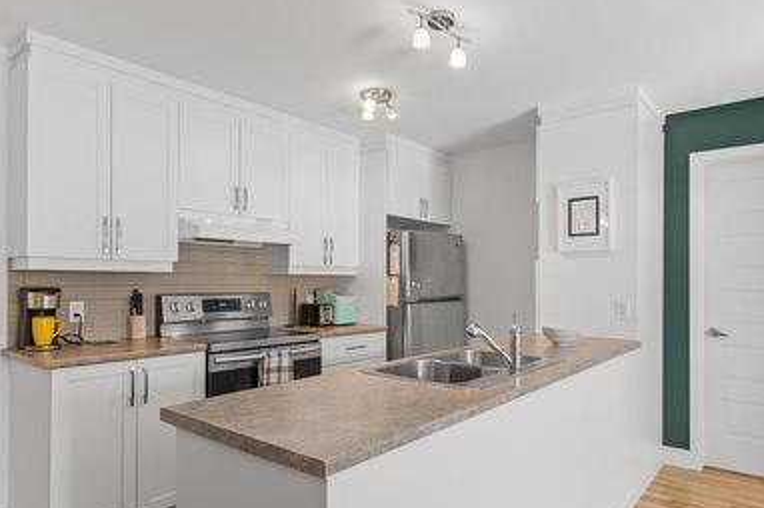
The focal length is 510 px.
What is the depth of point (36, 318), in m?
2.62
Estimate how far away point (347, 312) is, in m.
4.25
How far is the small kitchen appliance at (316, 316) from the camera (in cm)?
416.6
